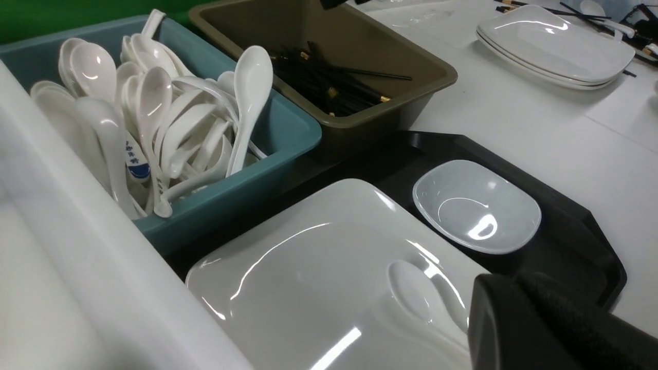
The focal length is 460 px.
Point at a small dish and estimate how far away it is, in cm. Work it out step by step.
Position in the image: (480, 211)
Edge pixels: (423, 175), (528, 241)
Apparent size = √((528 - 423)² + (241 - 175)²) = 124 px
True size ≈ 12.8 cm
Distance = focal length · true size / apparent size = 460 · 12.8 / 124 = 47.5 cm
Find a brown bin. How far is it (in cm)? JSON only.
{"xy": [240, 23], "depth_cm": 64.6}
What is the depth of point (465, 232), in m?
0.490
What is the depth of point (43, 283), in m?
0.391
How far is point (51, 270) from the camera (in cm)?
40.0
